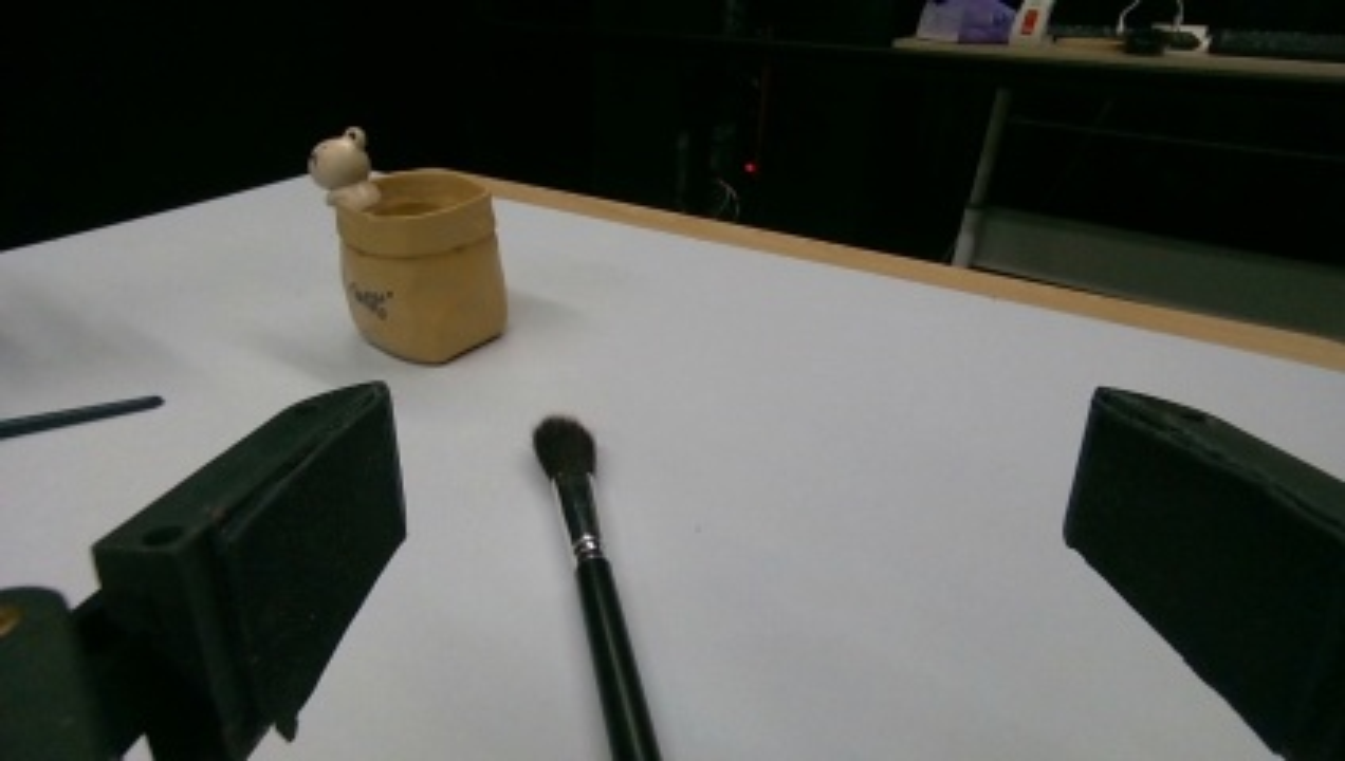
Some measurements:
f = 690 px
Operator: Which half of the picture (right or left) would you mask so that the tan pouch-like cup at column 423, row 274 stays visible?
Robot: right
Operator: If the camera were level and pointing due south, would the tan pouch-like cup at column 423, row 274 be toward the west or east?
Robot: east
